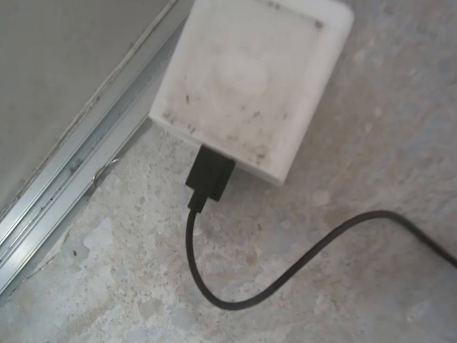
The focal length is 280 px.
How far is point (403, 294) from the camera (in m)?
0.118
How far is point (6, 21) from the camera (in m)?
0.124
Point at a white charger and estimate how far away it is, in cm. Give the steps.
Position in the image: (252, 69)
Endpoints: (180, 37), (320, 98)
Apparent size = √((320 − 180)² + (98 − 37)²) = 153 px
True size ≈ 5.3 cm
Depth = focal length × true size / apparent size = 280 × 5.3 / 153 = 9.7 cm
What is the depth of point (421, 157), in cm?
11.7
